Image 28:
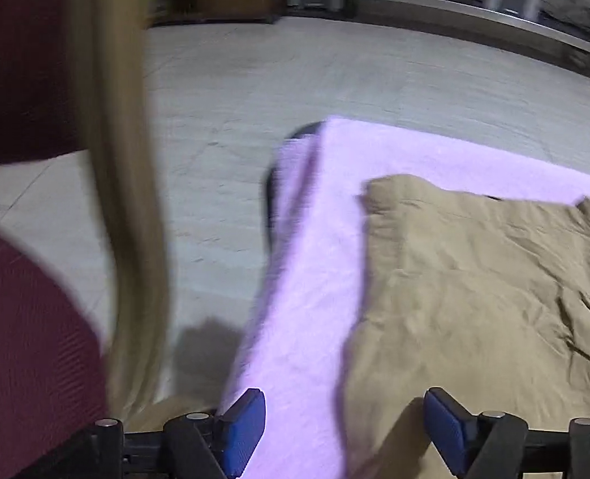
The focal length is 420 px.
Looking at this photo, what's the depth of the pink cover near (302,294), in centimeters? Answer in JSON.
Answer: {"estimate_cm": 21}
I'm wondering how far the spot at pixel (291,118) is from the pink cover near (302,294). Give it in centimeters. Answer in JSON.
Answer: {"estimate_cm": 98}
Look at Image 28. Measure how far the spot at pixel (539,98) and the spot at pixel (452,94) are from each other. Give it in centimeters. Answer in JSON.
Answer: {"estimate_cm": 38}
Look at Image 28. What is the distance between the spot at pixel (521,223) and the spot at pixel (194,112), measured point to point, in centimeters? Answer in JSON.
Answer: {"estimate_cm": 109}
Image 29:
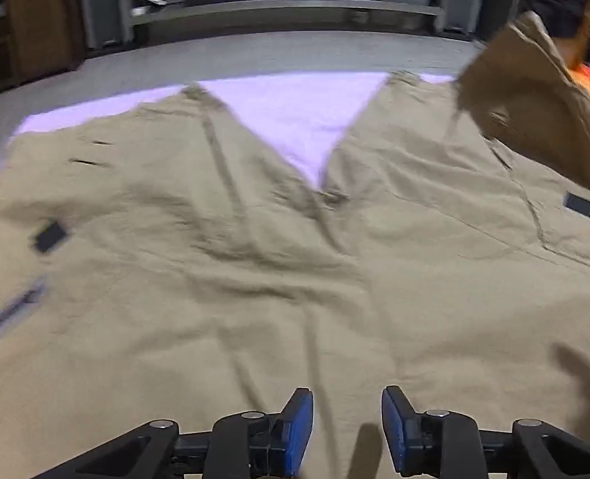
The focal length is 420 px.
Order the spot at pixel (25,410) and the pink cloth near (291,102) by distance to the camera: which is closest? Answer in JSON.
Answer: {"estimate": "spot at pixel (25,410)"}
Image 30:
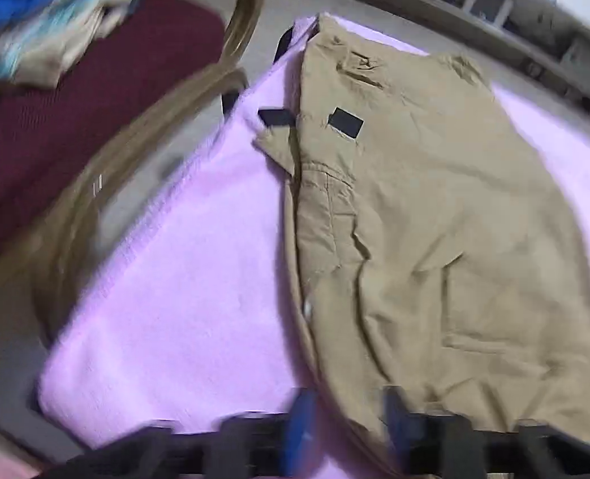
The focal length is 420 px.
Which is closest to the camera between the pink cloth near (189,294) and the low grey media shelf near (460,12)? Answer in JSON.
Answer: {"estimate": "pink cloth"}
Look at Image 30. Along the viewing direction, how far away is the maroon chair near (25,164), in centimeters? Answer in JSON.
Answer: {"estimate_cm": 19}
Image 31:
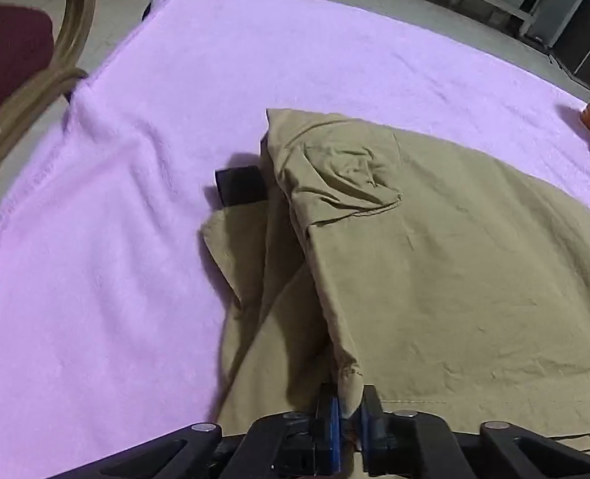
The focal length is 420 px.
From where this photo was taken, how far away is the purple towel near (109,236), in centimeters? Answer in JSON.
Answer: {"estimate_cm": 21}
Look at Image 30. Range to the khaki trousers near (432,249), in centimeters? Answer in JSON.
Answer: {"estimate_cm": 27}
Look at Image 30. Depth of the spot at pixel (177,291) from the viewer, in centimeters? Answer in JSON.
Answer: {"estimate_cm": 21}
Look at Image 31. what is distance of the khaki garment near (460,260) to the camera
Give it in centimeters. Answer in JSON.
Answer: {"estimate_cm": 19}
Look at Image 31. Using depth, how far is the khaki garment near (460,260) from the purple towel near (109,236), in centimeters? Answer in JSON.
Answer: {"estimate_cm": 18}
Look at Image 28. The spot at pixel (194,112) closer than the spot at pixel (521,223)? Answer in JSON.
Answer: {"estimate": false}
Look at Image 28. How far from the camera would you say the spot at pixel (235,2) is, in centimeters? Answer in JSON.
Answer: {"estimate_cm": 174}
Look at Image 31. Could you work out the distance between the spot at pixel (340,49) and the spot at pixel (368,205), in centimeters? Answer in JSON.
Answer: {"estimate_cm": 29}
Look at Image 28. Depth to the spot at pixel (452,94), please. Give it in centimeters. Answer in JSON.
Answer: {"estimate_cm": 127}
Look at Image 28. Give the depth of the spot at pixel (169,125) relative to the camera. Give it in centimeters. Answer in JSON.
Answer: {"estimate_cm": 113}
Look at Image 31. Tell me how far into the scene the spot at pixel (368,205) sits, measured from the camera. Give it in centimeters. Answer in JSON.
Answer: {"estimate_cm": 18}
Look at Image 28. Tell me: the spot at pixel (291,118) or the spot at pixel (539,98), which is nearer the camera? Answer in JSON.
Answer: {"estimate": "spot at pixel (291,118)"}
